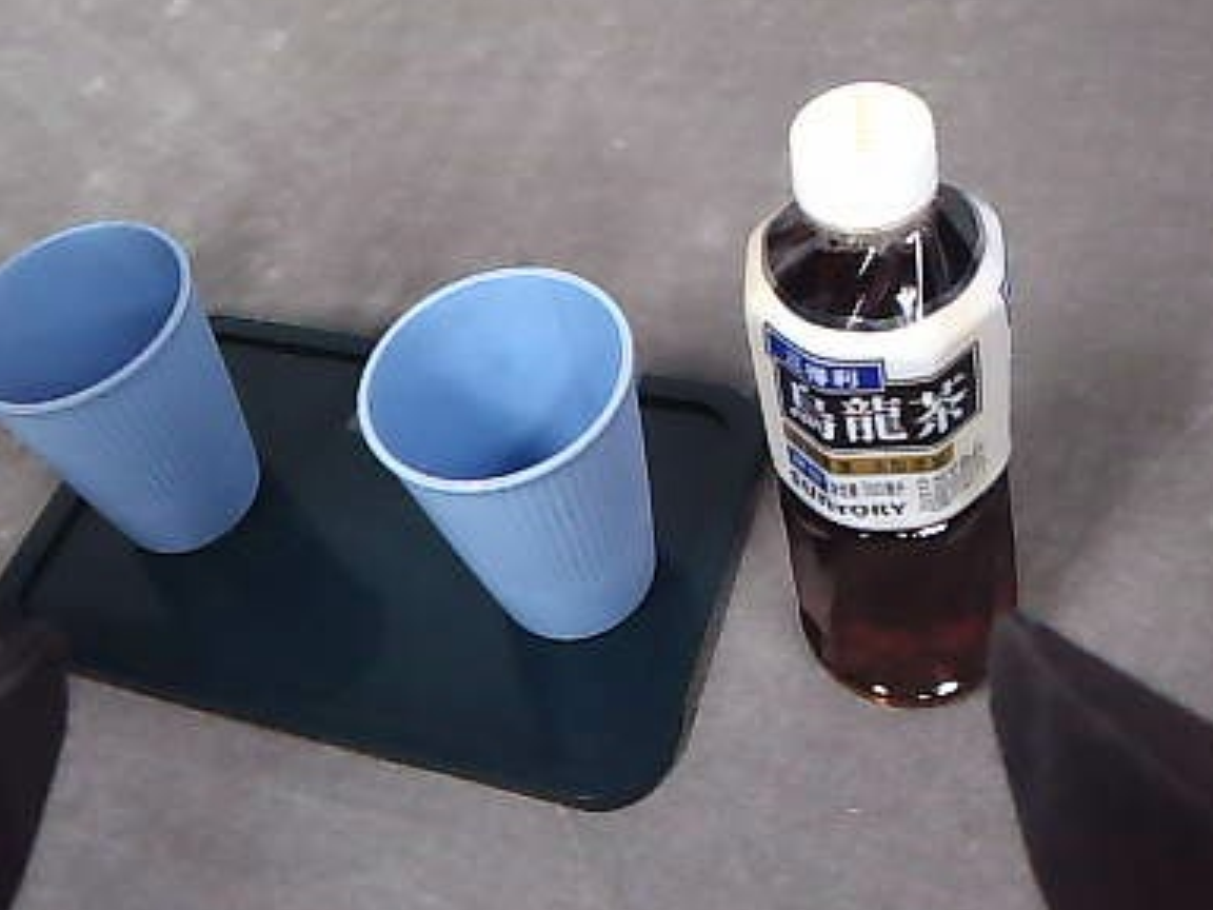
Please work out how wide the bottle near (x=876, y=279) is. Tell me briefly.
58 mm, roughly.
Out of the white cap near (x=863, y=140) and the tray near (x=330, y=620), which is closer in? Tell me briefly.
The white cap.
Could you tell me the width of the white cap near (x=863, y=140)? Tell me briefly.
I'd put it at 30 mm.
